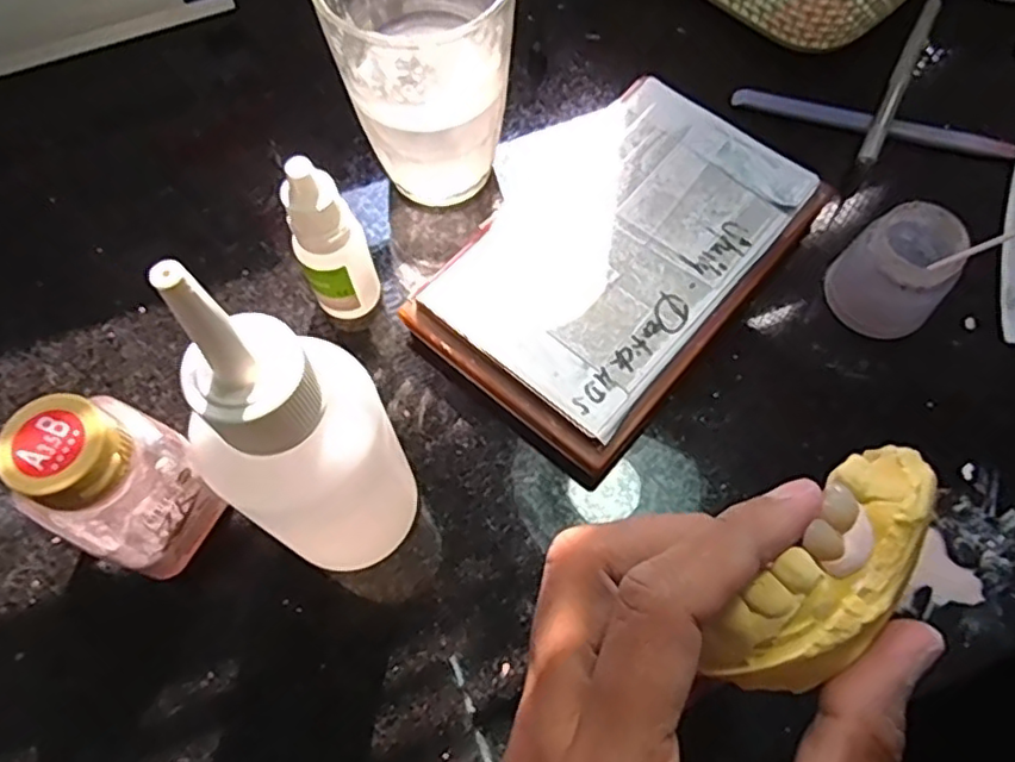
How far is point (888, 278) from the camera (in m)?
0.256
